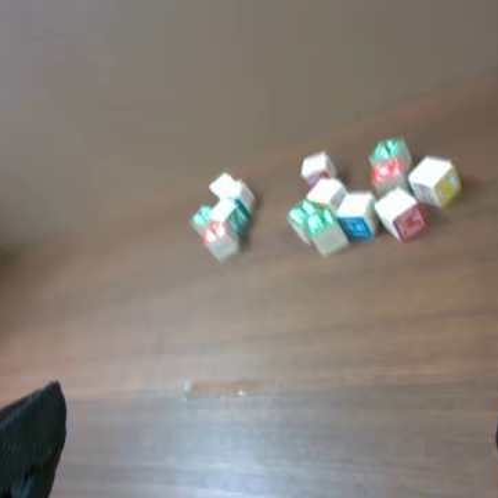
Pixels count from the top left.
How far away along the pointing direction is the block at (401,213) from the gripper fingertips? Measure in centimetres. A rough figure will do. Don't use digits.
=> Thirty centimetres
